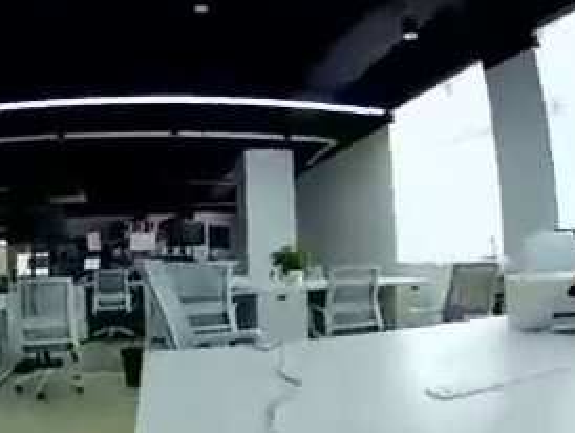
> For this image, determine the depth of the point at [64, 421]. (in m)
2.251m.
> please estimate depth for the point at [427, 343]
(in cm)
100.8cm.
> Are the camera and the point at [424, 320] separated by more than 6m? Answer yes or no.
No.
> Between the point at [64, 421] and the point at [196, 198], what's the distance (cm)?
391.4cm.
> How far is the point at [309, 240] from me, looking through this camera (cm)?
698.7cm.
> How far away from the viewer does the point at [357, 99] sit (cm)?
484.0cm.
